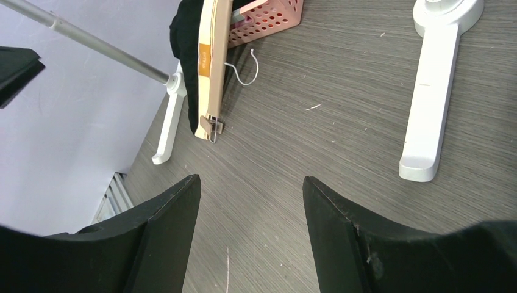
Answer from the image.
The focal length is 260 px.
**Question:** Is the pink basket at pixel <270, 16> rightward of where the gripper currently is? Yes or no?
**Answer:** yes

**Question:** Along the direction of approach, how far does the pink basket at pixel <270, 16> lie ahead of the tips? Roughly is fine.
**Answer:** ~34 cm

